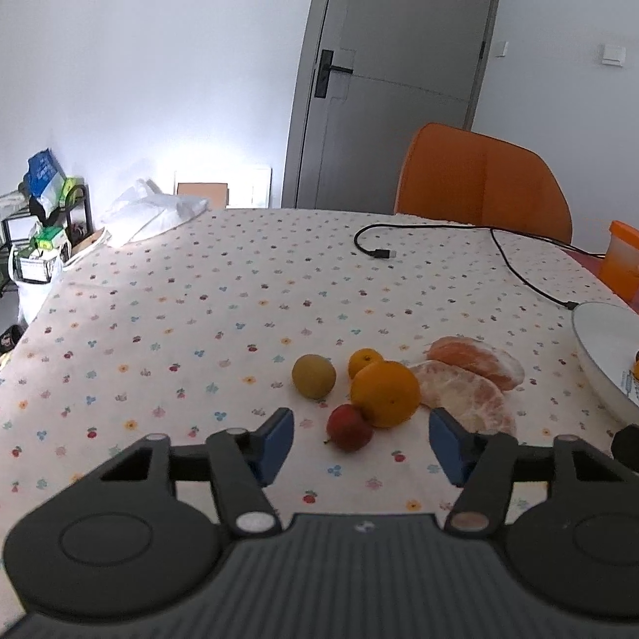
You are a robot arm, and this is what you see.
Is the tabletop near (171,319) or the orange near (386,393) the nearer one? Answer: The orange.
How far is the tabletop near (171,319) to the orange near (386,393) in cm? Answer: 17.5 cm.
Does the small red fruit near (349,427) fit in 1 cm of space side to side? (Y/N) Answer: N.
